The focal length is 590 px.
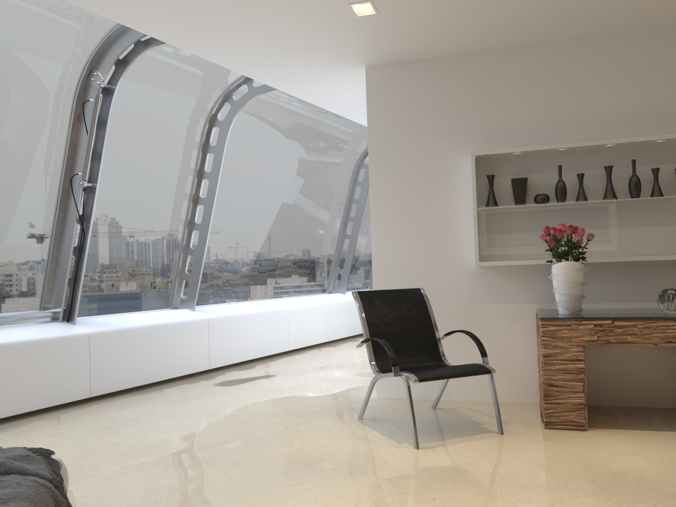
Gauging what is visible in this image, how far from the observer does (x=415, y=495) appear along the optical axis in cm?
288

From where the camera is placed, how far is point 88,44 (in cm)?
495

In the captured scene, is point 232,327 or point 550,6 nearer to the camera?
point 550,6

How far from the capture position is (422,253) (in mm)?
4988

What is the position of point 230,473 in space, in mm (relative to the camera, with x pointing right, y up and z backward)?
(-607, -1235, -3294)

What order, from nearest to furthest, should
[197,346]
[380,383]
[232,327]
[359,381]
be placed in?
[380,383] → [359,381] → [197,346] → [232,327]

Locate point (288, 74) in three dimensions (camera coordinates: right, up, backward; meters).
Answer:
(-0.45, 1.62, -5.30)

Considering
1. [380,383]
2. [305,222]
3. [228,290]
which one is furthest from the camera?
[305,222]

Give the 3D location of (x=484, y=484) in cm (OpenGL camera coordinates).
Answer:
(75, -118, -300)

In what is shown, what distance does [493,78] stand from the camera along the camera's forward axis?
4838 millimetres

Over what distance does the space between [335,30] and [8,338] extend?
11.6 feet

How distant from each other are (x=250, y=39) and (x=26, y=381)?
3265 mm

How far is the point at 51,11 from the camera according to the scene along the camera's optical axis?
4.50 m

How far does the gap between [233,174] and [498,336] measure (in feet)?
12.7

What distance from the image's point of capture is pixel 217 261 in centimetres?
729

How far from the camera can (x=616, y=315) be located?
3911 mm

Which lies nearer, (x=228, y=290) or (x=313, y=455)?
(x=313, y=455)

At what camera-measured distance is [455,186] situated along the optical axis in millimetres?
4914

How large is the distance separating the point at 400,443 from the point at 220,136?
4.11 metres

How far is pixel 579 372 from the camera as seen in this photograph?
12.8 feet

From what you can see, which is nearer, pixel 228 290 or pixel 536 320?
pixel 536 320

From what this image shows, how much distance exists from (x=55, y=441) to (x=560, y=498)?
3279mm

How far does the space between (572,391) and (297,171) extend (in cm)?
527
